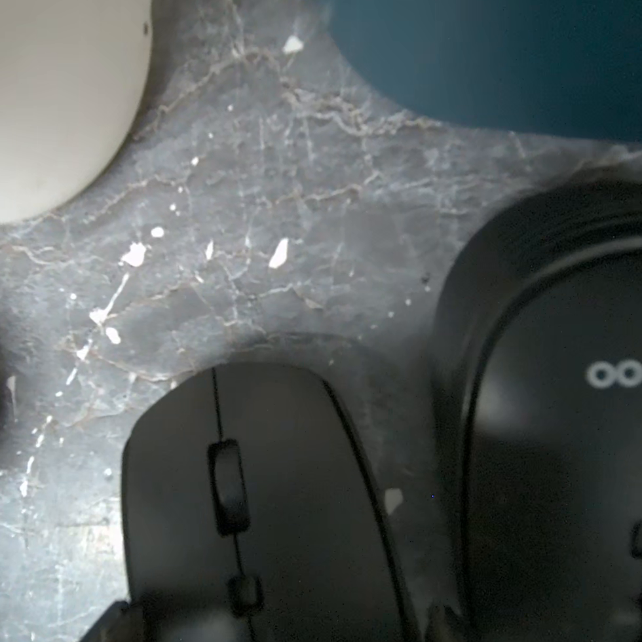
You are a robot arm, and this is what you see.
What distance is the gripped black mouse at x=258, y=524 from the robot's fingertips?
Measured from the fingertips, the gripped black mouse at x=258, y=524 is 2.5 cm away.

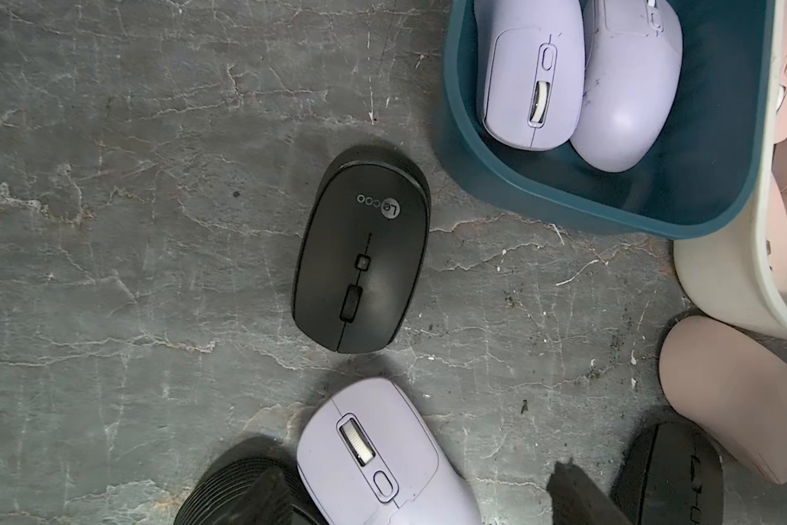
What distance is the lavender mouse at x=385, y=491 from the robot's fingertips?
Measured from the fingertips, the lavender mouse at x=385, y=491 is 9.6 cm away.

